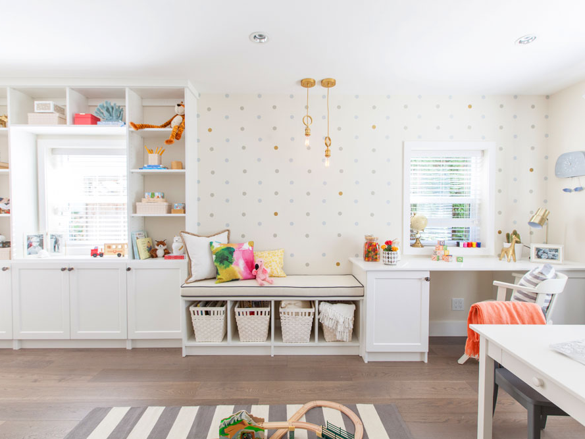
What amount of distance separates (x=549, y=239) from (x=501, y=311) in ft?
6.48

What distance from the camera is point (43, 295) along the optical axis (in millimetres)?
2778

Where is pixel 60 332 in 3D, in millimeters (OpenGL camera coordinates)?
(-2114, -1024, -2781)

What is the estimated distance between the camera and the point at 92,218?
3.16 m

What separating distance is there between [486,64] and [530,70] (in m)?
0.43

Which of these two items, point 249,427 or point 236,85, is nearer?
point 249,427

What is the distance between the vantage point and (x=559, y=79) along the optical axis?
2654 millimetres

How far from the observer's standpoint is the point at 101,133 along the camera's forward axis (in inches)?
119

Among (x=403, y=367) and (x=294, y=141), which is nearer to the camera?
(x=403, y=367)

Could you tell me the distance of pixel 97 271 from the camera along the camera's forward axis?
2774 mm

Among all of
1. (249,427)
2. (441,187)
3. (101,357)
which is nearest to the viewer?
(249,427)

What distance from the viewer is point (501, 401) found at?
2.03 m

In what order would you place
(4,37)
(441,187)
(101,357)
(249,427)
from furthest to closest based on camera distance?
1. (441,187)
2. (101,357)
3. (4,37)
4. (249,427)

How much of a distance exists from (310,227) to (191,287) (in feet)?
4.13

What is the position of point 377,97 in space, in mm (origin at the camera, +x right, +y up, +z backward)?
(867, 1248, -3042)

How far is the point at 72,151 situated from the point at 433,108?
3.72 meters

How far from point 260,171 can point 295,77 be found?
3.09 feet

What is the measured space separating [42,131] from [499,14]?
12.5 ft

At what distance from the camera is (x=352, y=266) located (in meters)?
3.06

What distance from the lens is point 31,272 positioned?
2.77 metres

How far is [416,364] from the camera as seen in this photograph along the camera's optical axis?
2483 mm

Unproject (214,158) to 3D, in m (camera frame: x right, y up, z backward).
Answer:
(-0.79, 0.62, -3.06)

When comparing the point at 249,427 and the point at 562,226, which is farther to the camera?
the point at 562,226
